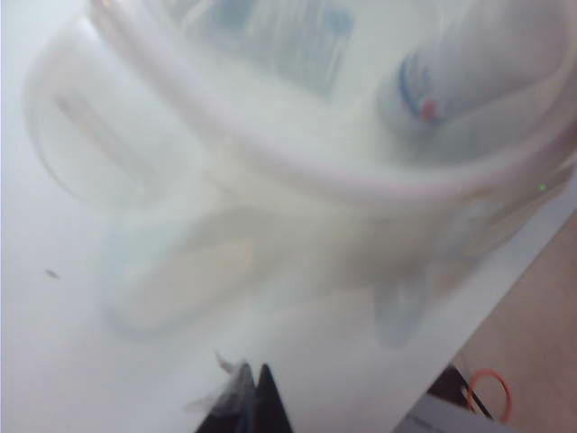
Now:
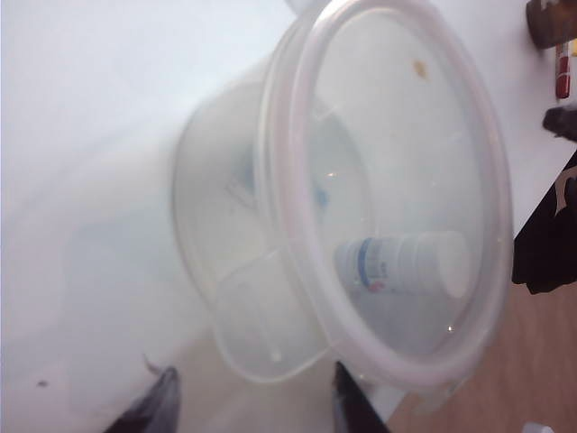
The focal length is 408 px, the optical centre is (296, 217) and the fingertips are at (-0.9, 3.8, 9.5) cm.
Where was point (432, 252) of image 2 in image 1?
[477, 18]
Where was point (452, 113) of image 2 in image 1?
out of view
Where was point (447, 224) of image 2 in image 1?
out of view
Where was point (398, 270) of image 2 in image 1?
[442, 67]
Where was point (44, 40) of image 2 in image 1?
out of view
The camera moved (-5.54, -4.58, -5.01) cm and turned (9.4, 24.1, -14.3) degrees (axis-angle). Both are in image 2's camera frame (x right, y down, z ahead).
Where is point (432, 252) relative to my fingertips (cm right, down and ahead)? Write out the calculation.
In image 1: (477, 18)
Lens distortion: small
Corrected for the turn = (477, 18) rotated by (-9.4, -24.1, 14.3) degrees = (320, 133)
Shift in y = 133 - 252 = -119 px
Pixels from centre = 133 - 217 = -84 px
Depth = (focal length * move down - pixels from centre * move ahead) / shift = (408 * (-4.58) - (-84) * (-5.01)) / (-119) = (-1868.64 - 420.84) / (-119) = -2289.48 / (-119) = 19.2 cm
Right of the camera = (x - centre x) * depth / focal length = (432 - 296) * 19.2 / 408 = 6.4 cm
Down from the camera = (y - centre y) * depth / focal length = (252 - 217) * 19.2 / 408 = 1.6 cm
Offset = (right, down, depth) - fingertips = (6.4, 1.6, 19.2) - (-0.9, 3.8, 9.5) = (7.3, -2.2, 9.7) cm
Between the fingers? no
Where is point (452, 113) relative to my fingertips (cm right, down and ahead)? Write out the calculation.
In image 1: out of view, so can't triangulate
Depth: about 20.8 cm
Right of the camera = (x - centre x) * depth / focal length = (452 - 296) * 20.8 / 408 = 8.0 cm
Down from the camera = (y - centre y) * depth / focal length = (113 - 217) * 20.8 / 408 = -5.3 cm
Offset = (right, down, depth) - fingertips = (8.0, -5.3, 20.8) - (-0.9, 3.8, 9.5) = (8.9, -9.1, 11.3) cm
Between the fingers? no
